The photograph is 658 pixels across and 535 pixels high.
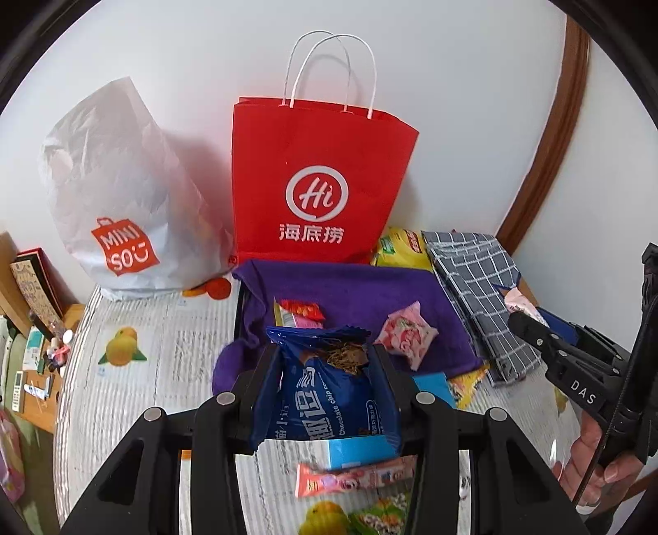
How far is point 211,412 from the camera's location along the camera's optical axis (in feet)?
0.218

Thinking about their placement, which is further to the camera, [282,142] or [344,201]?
[344,201]

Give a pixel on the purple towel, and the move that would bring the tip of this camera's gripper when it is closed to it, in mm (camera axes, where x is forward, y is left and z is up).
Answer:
(353, 289), offset (287, -48, 30)

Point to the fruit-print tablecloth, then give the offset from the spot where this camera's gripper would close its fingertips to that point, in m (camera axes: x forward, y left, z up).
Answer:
[135,370], offset (0.120, 0.247, -0.076)

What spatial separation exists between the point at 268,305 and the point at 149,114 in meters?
0.315

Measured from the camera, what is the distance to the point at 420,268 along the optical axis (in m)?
0.442

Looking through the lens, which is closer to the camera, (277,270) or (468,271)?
(277,270)

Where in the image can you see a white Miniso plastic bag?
[119, 198]

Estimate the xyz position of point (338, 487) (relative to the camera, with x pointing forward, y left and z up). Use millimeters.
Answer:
(193, -14, -200)

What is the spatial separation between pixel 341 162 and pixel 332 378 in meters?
0.268

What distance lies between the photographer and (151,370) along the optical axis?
258 millimetres

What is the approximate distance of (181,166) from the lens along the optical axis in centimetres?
27.4

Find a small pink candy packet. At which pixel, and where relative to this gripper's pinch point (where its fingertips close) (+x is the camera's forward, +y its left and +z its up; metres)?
[406,334], offset (0.206, -0.114, -0.033)

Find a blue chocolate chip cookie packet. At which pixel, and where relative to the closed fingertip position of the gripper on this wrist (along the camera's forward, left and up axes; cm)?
(330, 406), offset (-3.0, -0.3, -1.7)

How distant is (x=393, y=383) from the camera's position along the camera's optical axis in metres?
0.085

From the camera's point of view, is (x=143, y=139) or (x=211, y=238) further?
(x=211, y=238)

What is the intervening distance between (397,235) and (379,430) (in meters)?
0.431

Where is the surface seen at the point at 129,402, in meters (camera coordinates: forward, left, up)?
(0.219, 0.242, -0.144)

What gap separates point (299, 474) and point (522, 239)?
754mm

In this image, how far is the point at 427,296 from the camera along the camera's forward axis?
420 mm

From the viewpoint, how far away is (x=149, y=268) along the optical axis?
0.951 ft

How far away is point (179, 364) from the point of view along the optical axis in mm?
276

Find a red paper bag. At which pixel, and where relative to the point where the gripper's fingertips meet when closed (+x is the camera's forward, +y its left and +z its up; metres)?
[317,181], offset (0.178, 0.009, 0.169)
